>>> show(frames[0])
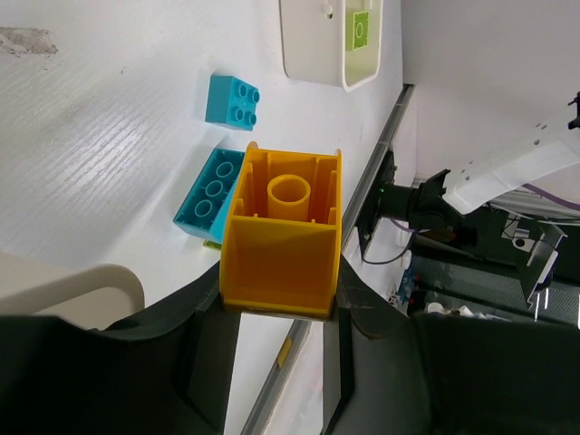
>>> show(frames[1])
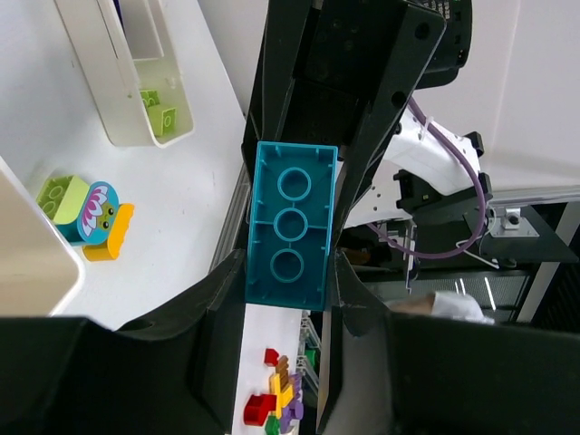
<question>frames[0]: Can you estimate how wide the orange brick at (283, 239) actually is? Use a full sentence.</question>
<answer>The true width of the orange brick at (283, 239) is 33 mm.</answer>
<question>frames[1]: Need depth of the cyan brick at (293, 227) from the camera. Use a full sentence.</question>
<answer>The cyan brick at (293, 227) sits 138 mm from the camera.</answer>
